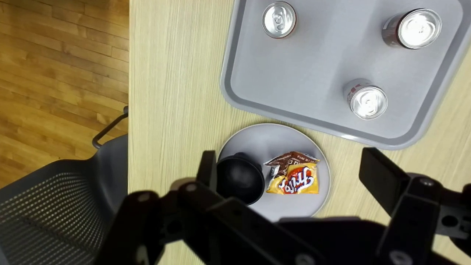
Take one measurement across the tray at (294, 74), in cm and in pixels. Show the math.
Real size ≈ 42.5 cm
Edge pixels: (221, 75), (453, 75)
Size in the image = 453 - 221 = 232 px
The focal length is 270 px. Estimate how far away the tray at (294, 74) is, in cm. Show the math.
Depth = focal length * real size / size in the image = 270 * 42.5 / 232 = 49.5 cm
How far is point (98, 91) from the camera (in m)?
1.536
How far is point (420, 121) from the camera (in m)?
0.510
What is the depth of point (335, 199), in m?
0.614
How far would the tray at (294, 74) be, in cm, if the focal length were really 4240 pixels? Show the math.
Depth = focal length * real size / size in the image = 4240 * 42.5 / 232 = 776.7 cm
